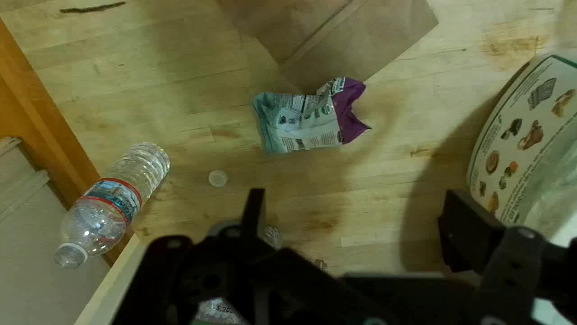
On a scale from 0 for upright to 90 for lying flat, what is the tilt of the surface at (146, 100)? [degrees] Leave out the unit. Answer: 90
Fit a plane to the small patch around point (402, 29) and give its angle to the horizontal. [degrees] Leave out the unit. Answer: 1
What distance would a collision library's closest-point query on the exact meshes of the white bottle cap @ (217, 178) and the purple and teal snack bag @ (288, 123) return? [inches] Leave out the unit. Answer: 4.1
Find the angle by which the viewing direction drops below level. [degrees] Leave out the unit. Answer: 57
